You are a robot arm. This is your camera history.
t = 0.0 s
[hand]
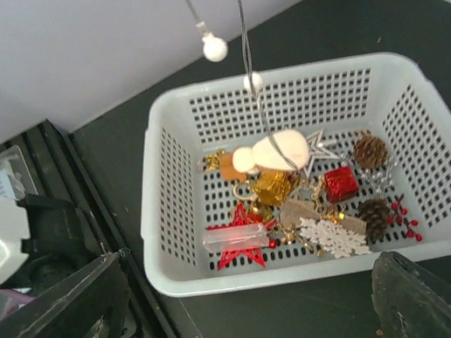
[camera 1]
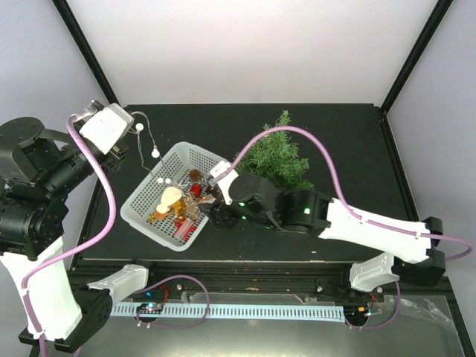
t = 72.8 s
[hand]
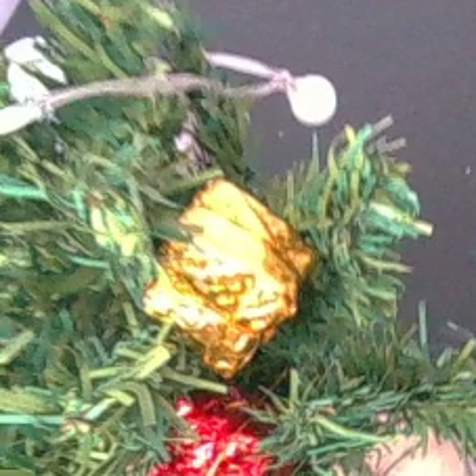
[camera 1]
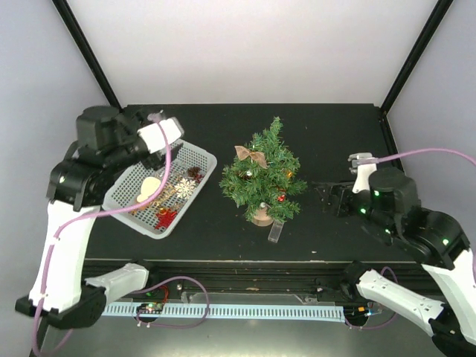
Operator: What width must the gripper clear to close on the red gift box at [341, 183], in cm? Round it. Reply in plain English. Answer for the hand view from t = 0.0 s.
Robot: A grasp on the red gift box at [341, 183] requires a jaw opening of about 4 centimeters.
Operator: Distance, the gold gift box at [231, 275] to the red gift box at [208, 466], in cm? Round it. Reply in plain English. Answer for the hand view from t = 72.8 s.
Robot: Going straight from the gold gift box at [231, 275] to the red gift box at [208, 466] covers 6 centimeters.
